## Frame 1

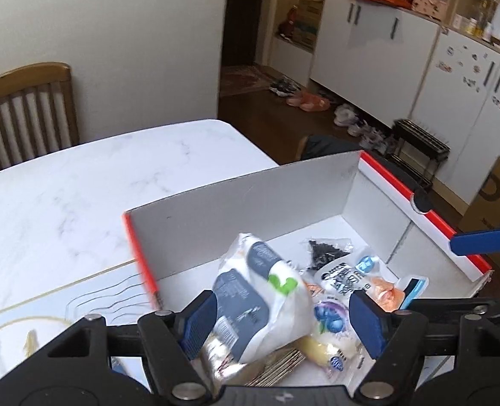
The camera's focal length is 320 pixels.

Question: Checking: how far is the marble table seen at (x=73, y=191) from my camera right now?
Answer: Looks like 43.3 centimeters.

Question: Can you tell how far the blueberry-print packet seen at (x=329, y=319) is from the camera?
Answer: Roughly 26.6 centimeters from the viewpoint.

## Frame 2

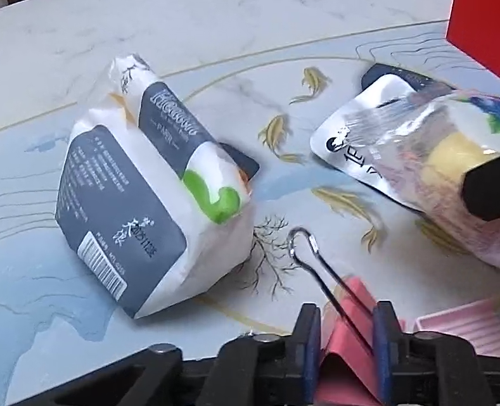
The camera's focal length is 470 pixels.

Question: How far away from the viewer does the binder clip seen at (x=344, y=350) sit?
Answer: About 13.8 centimeters.

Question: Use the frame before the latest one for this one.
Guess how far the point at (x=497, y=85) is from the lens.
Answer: Looks like 121.8 centimeters.

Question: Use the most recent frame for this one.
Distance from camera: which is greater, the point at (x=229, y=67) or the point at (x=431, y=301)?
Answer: The point at (x=229, y=67) is the farther one.

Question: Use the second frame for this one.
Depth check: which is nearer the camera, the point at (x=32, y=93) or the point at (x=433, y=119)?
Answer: Closer: the point at (x=433, y=119)

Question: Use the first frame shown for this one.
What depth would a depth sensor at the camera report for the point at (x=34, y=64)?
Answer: Around 82.0 centimeters.

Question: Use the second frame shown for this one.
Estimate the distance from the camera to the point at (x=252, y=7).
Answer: I'd say 44.6 centimeters.

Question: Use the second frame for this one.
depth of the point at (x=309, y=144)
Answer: Somewhere near 28.7 centimeters.

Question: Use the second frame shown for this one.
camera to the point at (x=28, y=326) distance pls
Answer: Close to 20.4 centimeters.

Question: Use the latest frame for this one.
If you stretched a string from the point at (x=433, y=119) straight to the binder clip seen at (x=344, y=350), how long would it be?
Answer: About 8.8 centimeters apart.

